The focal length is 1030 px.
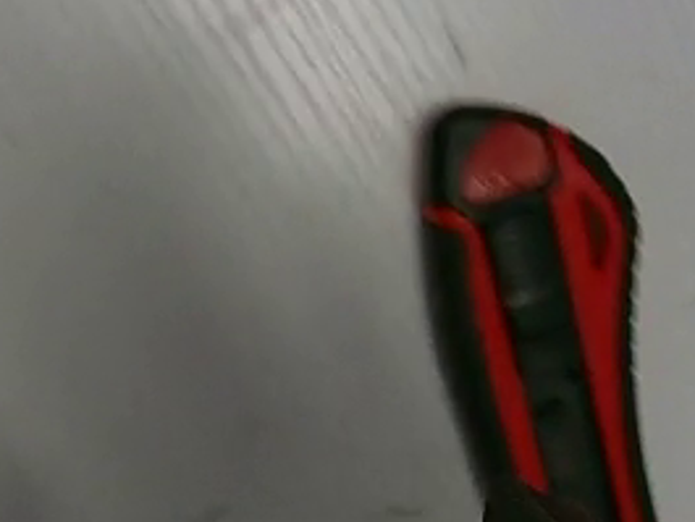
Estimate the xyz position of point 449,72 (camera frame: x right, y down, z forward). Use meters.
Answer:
(0.019, -0.036, 0.205)

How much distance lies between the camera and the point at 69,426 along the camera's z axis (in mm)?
206

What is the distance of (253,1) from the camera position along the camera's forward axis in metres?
0.198

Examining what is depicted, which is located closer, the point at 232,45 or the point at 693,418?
the point at 232,45

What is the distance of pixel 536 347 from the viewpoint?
0.200 metres

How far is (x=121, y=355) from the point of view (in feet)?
0.674

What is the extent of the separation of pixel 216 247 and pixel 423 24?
0.190 feet

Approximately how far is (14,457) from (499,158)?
0.373ft

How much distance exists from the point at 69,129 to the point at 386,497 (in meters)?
0.100

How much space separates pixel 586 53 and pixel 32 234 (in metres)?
0.113

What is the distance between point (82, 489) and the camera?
0.209 m

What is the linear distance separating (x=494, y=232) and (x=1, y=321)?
0.321 ft

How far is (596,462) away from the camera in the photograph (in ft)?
0.677

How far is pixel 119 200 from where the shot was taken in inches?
7.89

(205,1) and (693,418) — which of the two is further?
(693,418)

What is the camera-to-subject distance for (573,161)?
198 mm

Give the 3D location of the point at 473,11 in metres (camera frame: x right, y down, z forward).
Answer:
(0.023, -0.046, 0.204)

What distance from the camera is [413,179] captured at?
208 millimetres

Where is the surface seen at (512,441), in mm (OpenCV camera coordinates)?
(33, 36, 205)

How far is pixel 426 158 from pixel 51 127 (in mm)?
73
